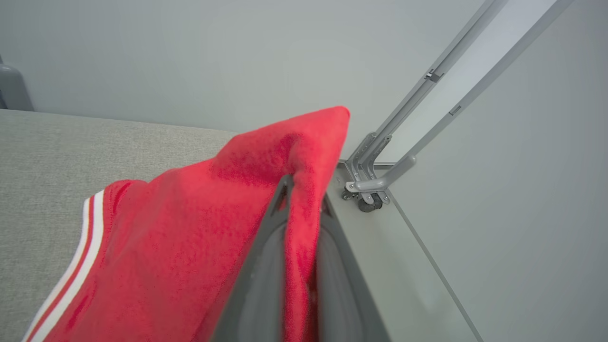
Assess if the surface at [58, 176] is at a larger distance from the camera than the surface at [194, 157]. Yes or no?
No.

how much behind the surface at [52, 221] is the surface at [71, 164]
Roughly 43 mm farther from the camera.

Let me know the depth of the surface at [71, 185].
It's roughly 214 mm from the lens.

Can you tell how far the surface at [93, 180] is from the camera?
The surface at [93, 180] sits about 226 mm away.

